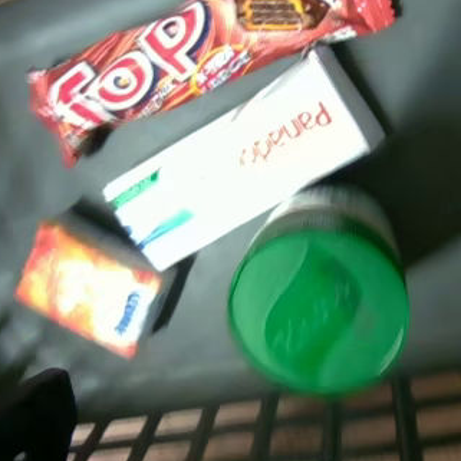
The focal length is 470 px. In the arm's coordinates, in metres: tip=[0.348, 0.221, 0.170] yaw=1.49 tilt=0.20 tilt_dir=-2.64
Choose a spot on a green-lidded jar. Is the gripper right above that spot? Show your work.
Green-lidded jar: pixel (319, 305)
Where the gripper would land: (311, 272)
Gap right in the image ≈ 0.003 m
Gap up in the image ≈ -0.012 m
Image right, in the arm's axes = (cos(yaw), sin(yaw)) = (cos(1.49), sin(1.49)) = (0.081, 0.997)
Image up, in the arm's axes = (-sin(yaw), cos(yaw)) = (-0.997, 0.081)
Move = gap right × image right + gap up × image up = 0.003 × (0.081, 0.997) + (-0.012) × (-0.997, 0.081) = (0.012, 0.002) m
Target = tip + move = (0.348, 0.221) + (0.012, 0.002) = (0.360, 0.223) m
Distance to move = √(0.012² + 0.002²) = 0.012 m
Lined up (within 0.02 m)? 0.012 < 0.02, so yes
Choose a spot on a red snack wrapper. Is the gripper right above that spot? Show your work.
Red snack wrapper: pixel (264, 13)
Where the gripper would land: (311, 272)
Gap right in the image ≈ -0.027 m
Gap up in the image ≈ 0.091 m
Image right, in the arm's axes = (cos(yaw), sin(yaw)) = (cos(1.49), sin(1.49)) = (0.081, 0.997)
Image up, in the arm's axes = (-sin(yaw), cos(yaw)) = (-0.997, 0.081)
Move = gap right × image right + gap up × image up = -0.027 × (0.081, 0.997) + 0.091 × (-0.997, 0.081) = (-0.093, -0.020) m
Target = tip + move = (0.348, 0.221) + (-0.093, -0.020) = (0.255, 0.201) m
Distance to move = √((-0.093)² + (-0.020)²) = 0.095 m
Lined up (within 0.02 m)? 0.095 ≥ 0.02, so no
